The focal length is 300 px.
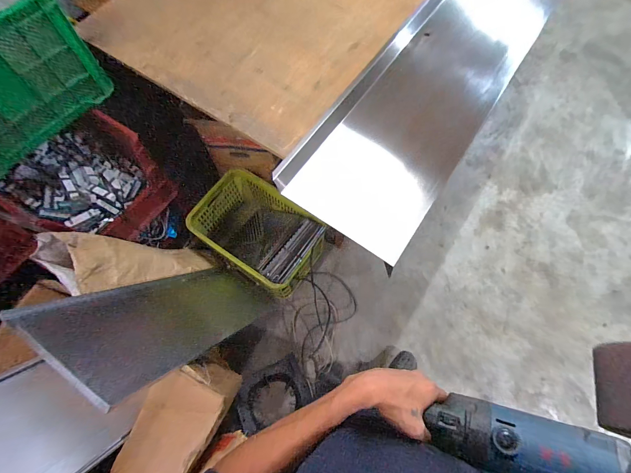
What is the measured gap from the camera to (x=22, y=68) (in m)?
0.76

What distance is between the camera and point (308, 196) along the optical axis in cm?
78.1

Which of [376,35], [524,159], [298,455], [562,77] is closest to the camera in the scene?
[298,455]

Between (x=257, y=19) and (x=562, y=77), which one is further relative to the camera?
(x=562, y=77)

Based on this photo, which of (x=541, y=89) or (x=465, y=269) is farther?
(x=541, y=89)

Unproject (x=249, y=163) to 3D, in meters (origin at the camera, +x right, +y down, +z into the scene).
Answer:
(-0.276, -0.303, 1.275)

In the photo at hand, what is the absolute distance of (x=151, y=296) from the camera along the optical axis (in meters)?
1.01

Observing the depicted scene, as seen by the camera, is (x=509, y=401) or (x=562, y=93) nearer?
(x=509, y=401)

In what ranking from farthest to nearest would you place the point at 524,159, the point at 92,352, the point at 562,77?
the point at 562,77
the point at 524,159
the point at 92,352

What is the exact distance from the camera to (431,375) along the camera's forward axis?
1.27 meters

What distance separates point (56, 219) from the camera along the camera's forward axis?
0.89 metres

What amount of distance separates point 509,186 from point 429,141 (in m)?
0.91

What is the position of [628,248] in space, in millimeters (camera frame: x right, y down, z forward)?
(1570, 60, 1489)

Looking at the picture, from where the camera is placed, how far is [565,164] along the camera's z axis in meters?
1.66

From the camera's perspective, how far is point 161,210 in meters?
1.22

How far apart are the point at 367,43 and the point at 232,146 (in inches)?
24.35

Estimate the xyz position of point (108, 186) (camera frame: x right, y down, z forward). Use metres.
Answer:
(-0.712, -0.171, 1.052)

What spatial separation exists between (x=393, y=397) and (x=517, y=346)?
1256mm

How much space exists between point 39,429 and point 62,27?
3.288ft

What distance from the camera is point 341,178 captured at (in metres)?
0.84

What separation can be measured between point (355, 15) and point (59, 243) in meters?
1.15

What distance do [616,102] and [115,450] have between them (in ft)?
9.06

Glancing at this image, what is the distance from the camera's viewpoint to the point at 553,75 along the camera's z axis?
1.86m
